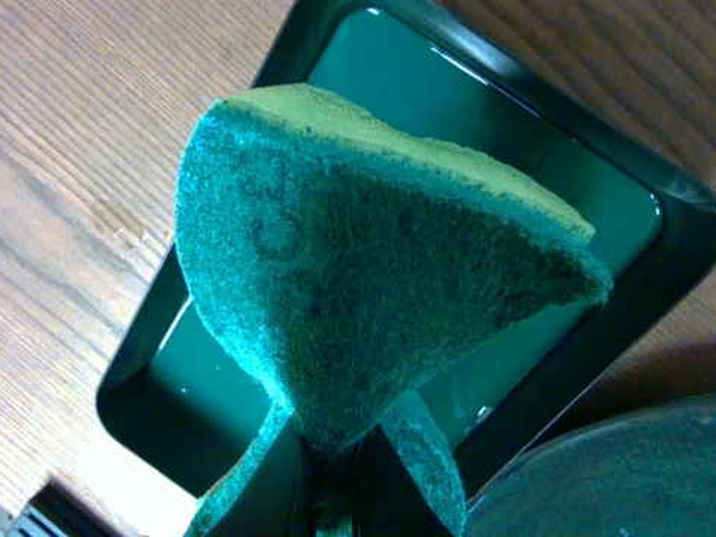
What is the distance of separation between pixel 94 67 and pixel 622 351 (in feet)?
0.961

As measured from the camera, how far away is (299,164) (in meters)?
0.072

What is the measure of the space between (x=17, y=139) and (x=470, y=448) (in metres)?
0.314

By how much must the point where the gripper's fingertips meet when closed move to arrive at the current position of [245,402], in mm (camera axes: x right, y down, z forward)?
(-63, 48, 197)

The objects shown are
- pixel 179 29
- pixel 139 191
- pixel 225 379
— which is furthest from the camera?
pixel 225 379

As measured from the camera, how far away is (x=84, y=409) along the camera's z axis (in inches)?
12.69

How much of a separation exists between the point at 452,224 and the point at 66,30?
277 millimetres

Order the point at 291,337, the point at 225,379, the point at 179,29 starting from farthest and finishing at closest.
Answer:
the point at 225,379, the point at 179,29, the point at 291,337

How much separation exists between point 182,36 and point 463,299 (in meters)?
0.232

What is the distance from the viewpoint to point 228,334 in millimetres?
86

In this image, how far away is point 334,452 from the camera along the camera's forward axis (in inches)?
3.20

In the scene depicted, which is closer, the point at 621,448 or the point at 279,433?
the point at 279,433

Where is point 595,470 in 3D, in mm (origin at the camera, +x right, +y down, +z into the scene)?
(124, 105, 257)

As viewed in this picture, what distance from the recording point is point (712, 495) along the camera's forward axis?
0.250m

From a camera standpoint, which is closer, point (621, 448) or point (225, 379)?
point (621, 448)

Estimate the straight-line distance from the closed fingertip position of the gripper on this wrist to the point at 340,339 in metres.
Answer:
0.029

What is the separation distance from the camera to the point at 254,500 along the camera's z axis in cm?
6.1

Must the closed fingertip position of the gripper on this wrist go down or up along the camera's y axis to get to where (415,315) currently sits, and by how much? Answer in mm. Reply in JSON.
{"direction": "up", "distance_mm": 27}

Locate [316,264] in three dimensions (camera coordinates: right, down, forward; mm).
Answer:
(-6, -1, 75)

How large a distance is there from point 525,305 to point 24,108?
30.8 centimetres

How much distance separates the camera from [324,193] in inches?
2.83

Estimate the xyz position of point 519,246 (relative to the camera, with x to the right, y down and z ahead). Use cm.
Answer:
(2.3, -0.3, 7.1)

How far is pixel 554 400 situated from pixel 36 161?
1.019ft

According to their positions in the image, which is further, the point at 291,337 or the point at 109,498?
the point at 109,498

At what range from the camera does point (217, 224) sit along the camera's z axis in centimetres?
7.9

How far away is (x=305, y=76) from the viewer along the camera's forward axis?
0.749 ft

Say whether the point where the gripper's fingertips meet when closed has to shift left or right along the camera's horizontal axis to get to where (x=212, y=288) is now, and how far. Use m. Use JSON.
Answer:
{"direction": "left", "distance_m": 0.019}
